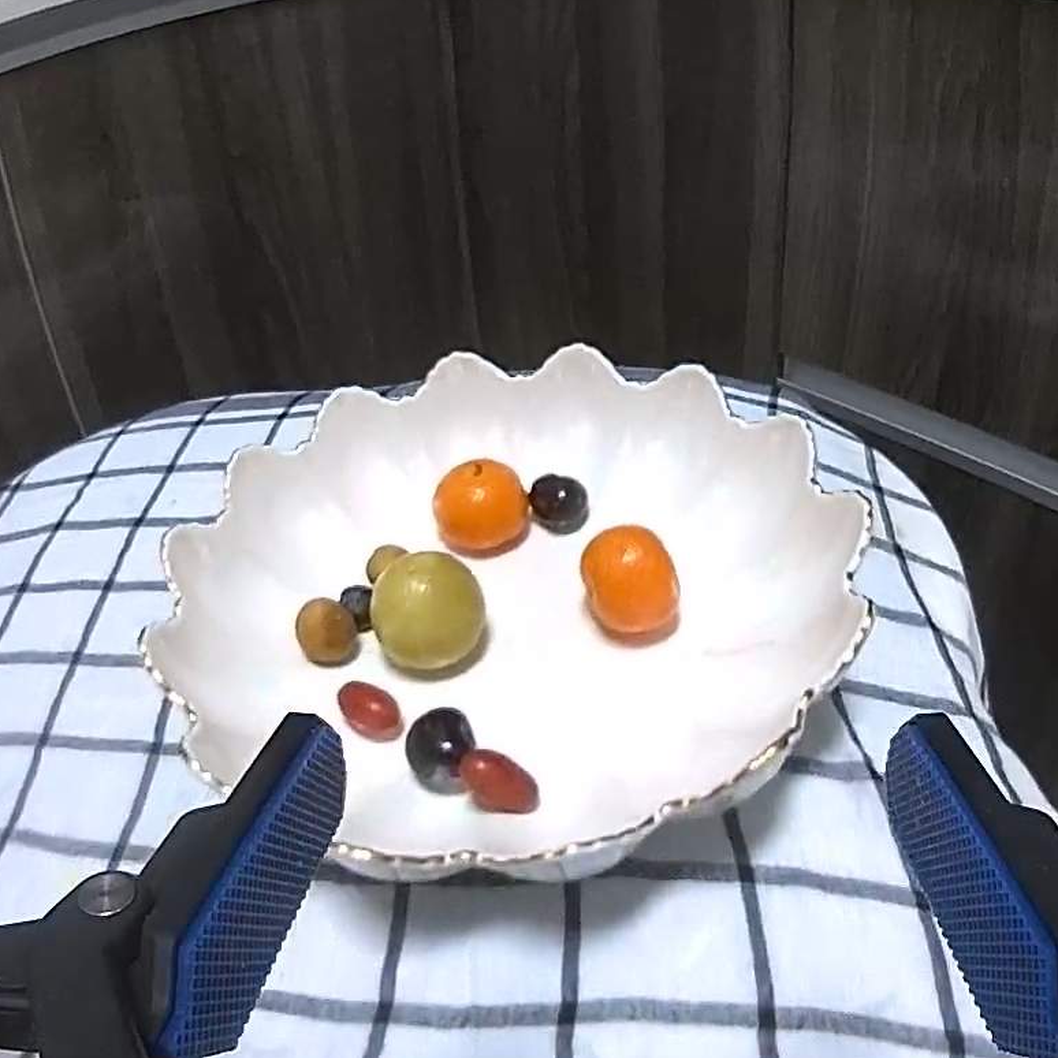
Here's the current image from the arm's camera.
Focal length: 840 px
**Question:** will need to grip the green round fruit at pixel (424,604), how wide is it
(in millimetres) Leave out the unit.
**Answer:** 46

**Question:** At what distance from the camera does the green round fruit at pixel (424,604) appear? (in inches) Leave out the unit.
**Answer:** 12.6

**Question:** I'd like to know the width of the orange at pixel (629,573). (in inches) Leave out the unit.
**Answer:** 1.4

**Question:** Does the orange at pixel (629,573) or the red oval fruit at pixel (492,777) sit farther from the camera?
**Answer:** orange

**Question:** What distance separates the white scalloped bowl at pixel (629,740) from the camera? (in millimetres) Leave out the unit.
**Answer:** 308

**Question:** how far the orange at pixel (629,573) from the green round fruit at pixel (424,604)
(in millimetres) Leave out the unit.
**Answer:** 82

